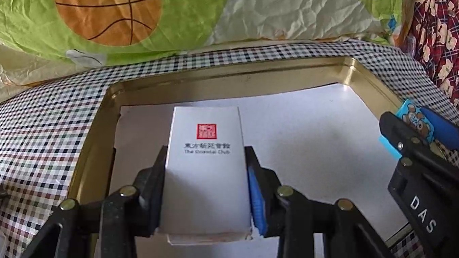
### open gripper how much for the white box?
3.9 cm

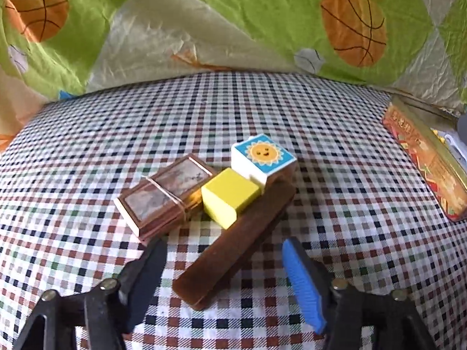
### open gripper how much for the yellow block located at (230, 196)?
3.5 cm

